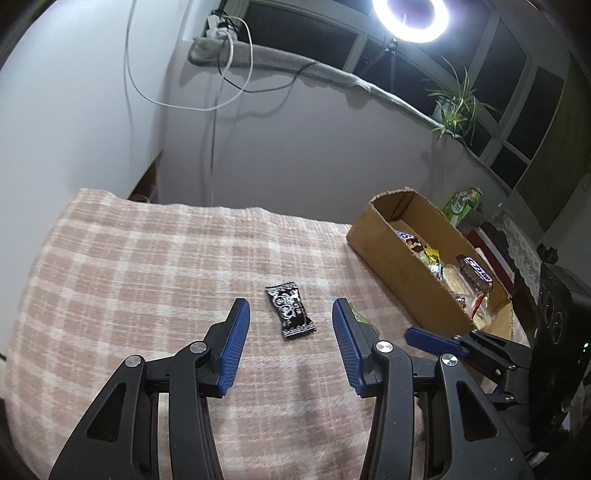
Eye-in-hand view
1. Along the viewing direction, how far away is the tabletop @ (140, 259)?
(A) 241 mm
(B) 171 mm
B
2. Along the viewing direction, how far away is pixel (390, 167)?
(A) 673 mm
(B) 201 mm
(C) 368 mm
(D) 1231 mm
A
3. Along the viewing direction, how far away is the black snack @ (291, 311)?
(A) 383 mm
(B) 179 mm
B
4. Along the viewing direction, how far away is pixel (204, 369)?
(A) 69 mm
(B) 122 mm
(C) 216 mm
A
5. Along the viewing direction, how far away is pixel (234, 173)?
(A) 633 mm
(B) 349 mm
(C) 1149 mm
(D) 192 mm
A
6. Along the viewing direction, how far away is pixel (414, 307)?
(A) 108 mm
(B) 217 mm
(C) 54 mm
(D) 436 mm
B
